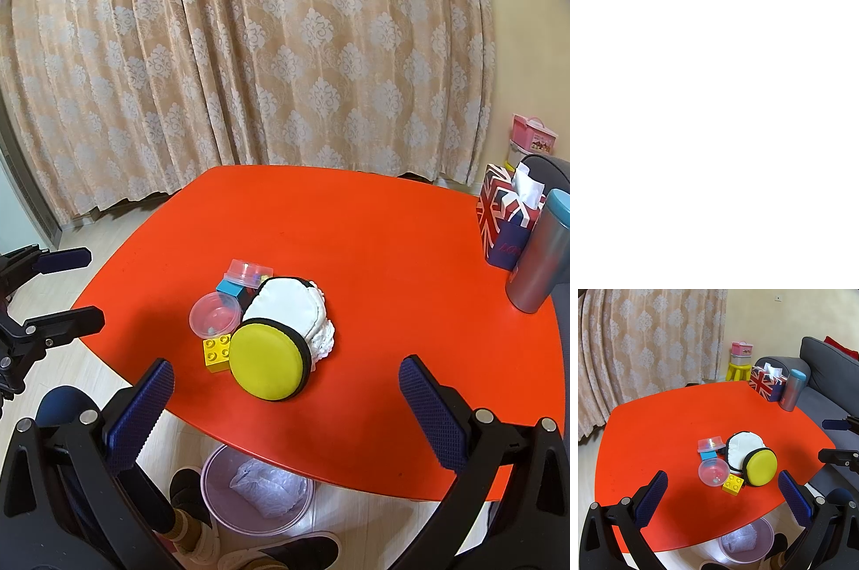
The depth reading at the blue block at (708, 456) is 26.3 cm.
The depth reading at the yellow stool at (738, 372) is 153.5 cm.
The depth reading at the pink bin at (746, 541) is 43.3 cm.
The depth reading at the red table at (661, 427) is 35.7 cm.
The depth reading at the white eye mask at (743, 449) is 26.9 cm.
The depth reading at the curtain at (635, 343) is 71.1 cm.
